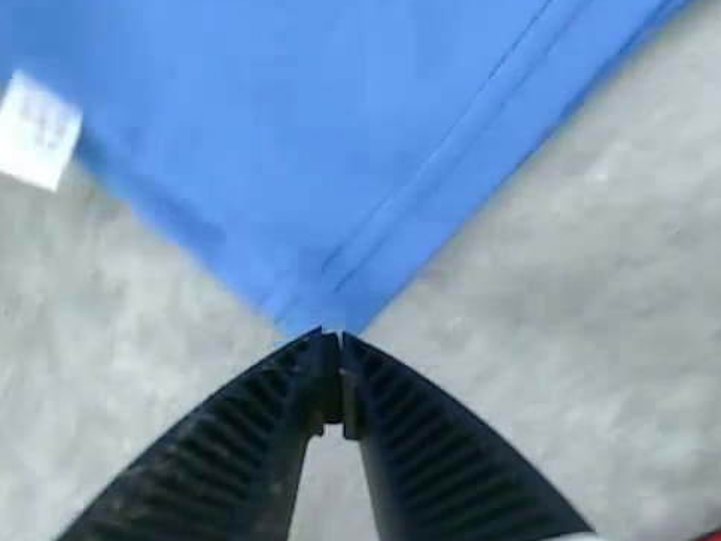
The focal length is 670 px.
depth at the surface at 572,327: 183mm.
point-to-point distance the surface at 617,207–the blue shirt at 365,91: 68mm.
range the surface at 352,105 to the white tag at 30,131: 72mm.
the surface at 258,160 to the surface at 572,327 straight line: 95mm.
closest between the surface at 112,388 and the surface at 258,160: The surface at 258,160.
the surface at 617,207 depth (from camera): 166mm.
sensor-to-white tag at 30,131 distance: 154mm.
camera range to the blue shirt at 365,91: 156mm.
